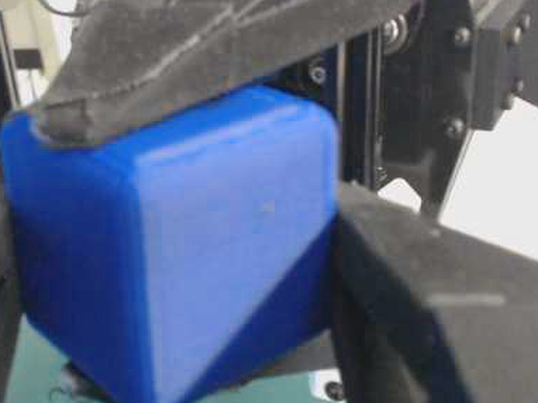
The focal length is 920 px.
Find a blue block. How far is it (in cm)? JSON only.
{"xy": [173, 243], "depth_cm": 11.1}
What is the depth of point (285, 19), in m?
0.148
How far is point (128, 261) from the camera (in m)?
0.112
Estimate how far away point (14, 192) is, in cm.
13.9
